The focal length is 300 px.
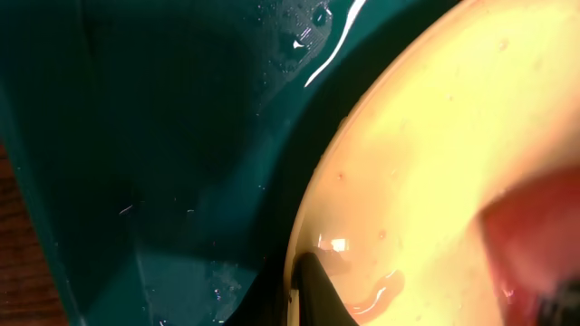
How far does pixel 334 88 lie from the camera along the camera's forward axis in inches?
3.21

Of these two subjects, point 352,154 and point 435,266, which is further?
point 435,266

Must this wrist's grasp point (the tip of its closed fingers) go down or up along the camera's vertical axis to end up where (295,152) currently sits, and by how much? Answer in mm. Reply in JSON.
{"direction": "up", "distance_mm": 37}

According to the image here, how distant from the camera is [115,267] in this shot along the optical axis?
0.292 ft

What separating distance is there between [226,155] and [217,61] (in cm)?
2.5

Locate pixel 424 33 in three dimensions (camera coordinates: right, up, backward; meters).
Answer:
(0.036, 0.036, -0.079)

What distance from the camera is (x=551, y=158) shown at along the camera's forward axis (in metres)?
0.099

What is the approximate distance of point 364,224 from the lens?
3.79 inches

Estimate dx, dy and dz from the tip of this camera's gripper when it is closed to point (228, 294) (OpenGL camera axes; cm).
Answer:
(-2.0, -1.0, -0.2)

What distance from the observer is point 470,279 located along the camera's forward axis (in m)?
0.113

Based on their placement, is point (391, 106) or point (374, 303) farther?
point (374, 303)

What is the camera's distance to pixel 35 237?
86mm

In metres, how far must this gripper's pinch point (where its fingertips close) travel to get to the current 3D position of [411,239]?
0.044

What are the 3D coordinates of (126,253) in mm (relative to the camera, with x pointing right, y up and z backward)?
(-50, -27, -88)

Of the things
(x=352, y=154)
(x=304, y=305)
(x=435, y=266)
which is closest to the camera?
(x=304, y=305)

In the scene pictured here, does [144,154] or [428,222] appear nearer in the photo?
[144,154]

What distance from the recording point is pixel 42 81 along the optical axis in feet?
0.229

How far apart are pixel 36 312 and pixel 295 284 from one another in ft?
0.280

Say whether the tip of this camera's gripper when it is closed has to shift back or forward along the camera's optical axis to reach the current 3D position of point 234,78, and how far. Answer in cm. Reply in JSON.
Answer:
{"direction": "back", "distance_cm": 1.9}

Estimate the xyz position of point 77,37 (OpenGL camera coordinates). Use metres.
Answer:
(-0.051, 0.030, -0.069)

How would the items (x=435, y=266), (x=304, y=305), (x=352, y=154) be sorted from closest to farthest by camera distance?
1. (x=304, y=305)
2. (x=352, y=154)
3. (x=435, y=266)

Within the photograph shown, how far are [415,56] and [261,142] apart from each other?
0.160 feet

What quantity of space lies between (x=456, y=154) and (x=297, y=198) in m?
0.052

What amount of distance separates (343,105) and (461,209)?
0.187ft

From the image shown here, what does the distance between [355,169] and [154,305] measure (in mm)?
78

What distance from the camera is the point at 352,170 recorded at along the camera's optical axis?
0.291ft

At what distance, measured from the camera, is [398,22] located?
0.255 ft
